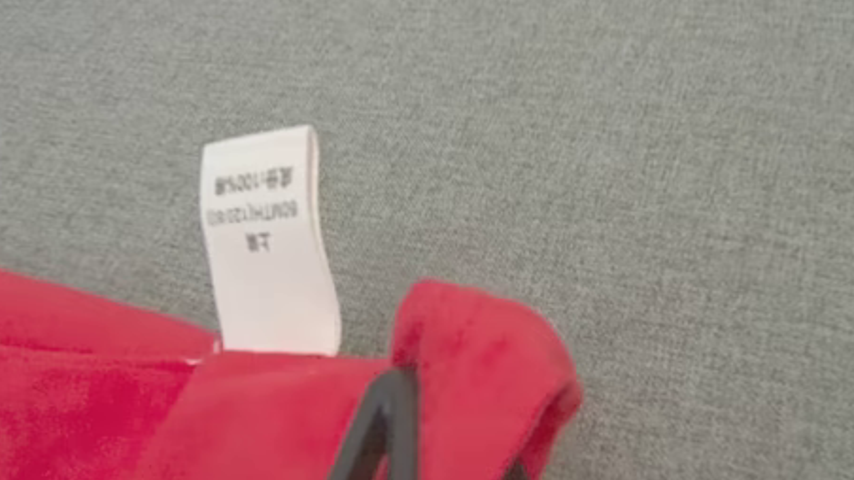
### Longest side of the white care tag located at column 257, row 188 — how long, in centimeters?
3.1 cm.

